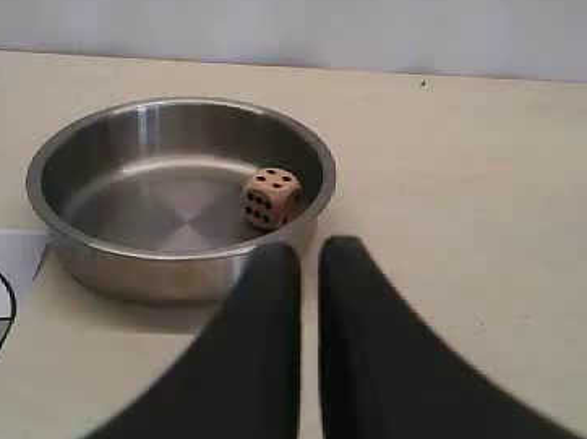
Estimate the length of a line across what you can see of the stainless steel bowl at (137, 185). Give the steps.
True span: about 16.1 cm
Edges: (29, 200), (328, 200)
Span in pixels = 328 - 29 = 299 px
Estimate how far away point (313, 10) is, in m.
0.685
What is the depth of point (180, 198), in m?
0.517
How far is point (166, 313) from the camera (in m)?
0.420
